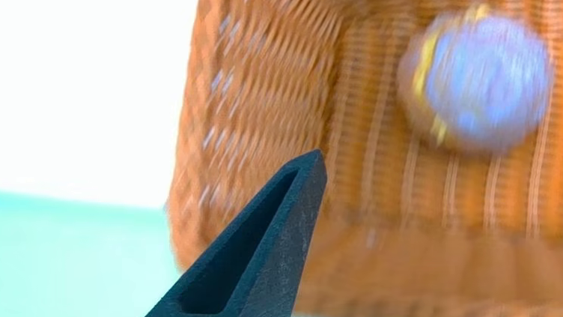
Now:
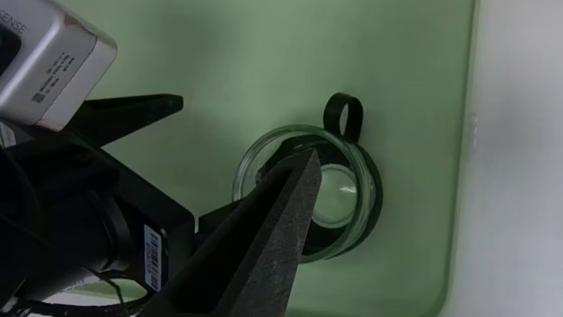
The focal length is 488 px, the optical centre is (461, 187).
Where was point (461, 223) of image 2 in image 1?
out of view
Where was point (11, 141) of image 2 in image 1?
out of view
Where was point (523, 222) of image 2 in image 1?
out of view
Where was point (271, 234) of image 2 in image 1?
on the gripper
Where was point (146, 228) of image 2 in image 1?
out of view
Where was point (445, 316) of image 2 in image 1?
out of view
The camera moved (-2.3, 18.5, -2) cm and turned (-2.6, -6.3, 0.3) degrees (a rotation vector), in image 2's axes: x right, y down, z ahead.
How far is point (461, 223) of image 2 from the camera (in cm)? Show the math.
In image 1: out of view, so can't triangulate
Estimated depth ≈ 30.3 cm
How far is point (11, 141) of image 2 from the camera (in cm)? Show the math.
In image 1: out of view, so can't triangulate
Estimated depth ≈ 21.8 cm
